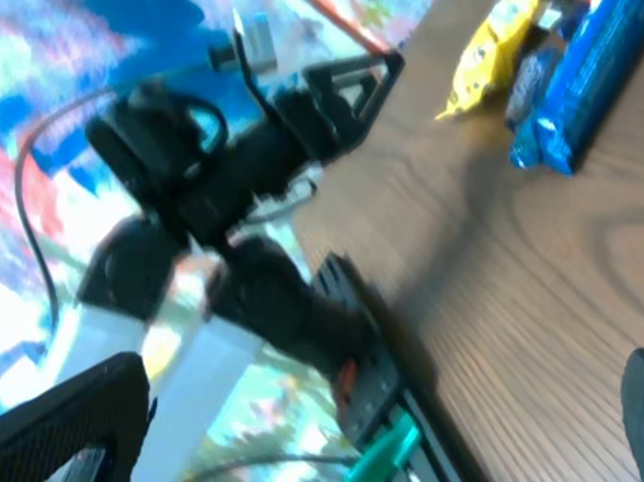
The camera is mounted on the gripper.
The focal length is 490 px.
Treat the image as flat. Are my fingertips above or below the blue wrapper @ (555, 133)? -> below
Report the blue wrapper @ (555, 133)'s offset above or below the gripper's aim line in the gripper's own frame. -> down 26mm
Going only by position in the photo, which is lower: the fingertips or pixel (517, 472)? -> pixel (517, 472)
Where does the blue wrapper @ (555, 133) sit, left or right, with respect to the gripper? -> right
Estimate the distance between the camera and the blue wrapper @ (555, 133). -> 353mm
